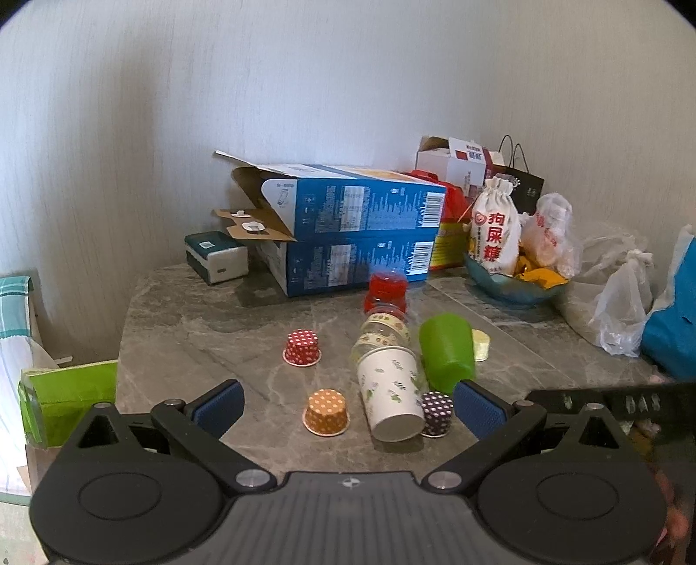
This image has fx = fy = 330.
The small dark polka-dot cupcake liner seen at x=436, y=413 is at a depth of 0.31 metres.
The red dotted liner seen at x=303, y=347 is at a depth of 0.39 metres.
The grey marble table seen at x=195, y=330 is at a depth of 0.44 metres.
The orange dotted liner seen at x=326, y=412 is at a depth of 0.30 metres.
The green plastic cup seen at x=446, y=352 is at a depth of 0.37 metres.
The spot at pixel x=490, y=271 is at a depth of 0.57 metres.
